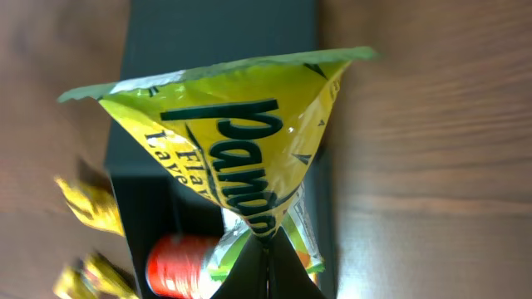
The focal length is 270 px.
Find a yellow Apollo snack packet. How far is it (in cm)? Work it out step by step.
Pixel: (91, 203)
Endpoints: (83, 223), (95, 187)
Size in pixels = √((95 - 83)² + (223 - 187)²) = 38 px
Physical size ≈ 4.8 cm
Depth = focal length × physical size / size in pixels = 270 × 4.8 / 38 = 34.1 cm
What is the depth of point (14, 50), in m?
0.37
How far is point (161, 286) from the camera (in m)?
0.28
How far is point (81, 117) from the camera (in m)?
0.36
